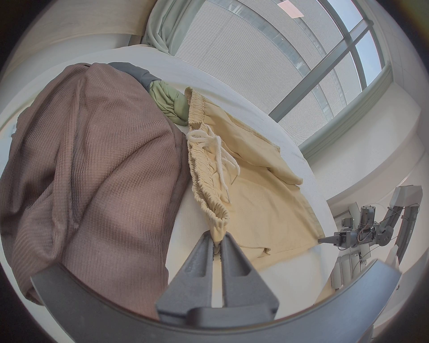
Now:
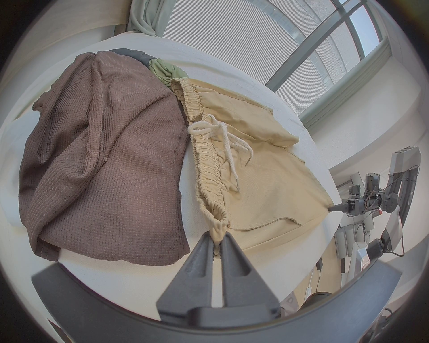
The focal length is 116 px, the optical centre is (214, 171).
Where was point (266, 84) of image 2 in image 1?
[269, 114]
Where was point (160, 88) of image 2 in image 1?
[156, 123]
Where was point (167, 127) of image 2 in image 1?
[157, 180]
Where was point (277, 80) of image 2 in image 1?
[280, 112]
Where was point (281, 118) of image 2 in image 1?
[284, 153]
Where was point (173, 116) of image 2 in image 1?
[168, 162]
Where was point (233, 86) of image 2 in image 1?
[239, 119]
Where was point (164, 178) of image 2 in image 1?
[149, 256]
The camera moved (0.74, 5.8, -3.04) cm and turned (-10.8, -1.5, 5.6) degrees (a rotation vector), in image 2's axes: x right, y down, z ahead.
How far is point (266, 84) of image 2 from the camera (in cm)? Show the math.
In image 1: (269, 114)
Lens distortion: too large to triangulate
Depth ≈ 116.3 cm
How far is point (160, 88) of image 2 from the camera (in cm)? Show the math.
In image 1: (156, 123)
Lens distortion: too large to triangulate
Depth ≈ 16.6 cm
